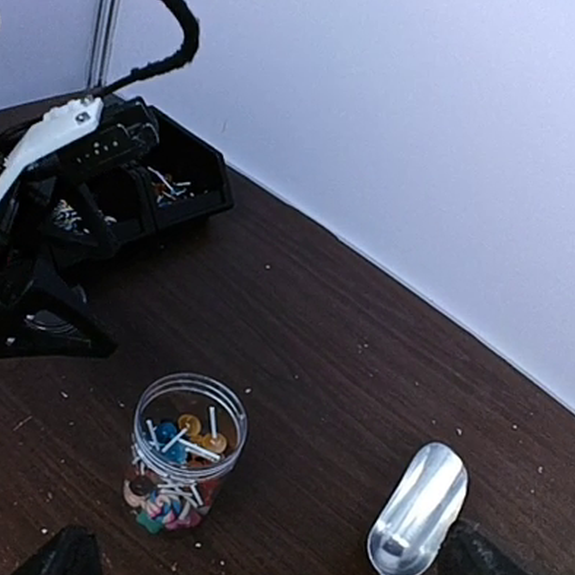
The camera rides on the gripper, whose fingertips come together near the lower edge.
distance camera to the metal scoop at (419, 514)	33.3 cm
end effector tip to the jar at (188, 423) distance	21.7 cm
the metal scoop at (419, 514) left-right relation to gripper	Right
